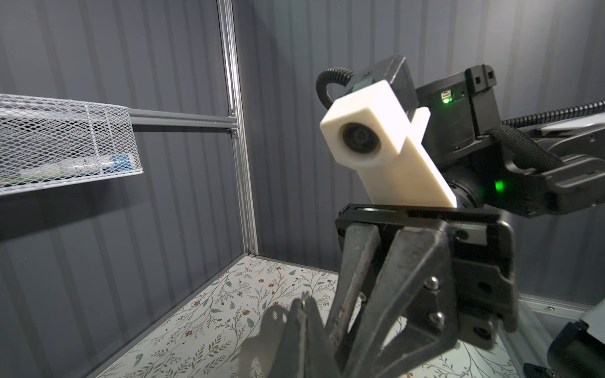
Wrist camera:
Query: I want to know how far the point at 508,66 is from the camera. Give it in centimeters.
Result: 45 cm from the camera.
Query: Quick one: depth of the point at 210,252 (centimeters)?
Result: 69 cm or so.
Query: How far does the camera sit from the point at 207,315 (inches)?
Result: 21 in from the camera.
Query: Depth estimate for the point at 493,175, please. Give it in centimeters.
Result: Looks like 18 cm.
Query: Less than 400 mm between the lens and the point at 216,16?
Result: No.
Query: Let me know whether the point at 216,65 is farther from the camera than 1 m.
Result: No.
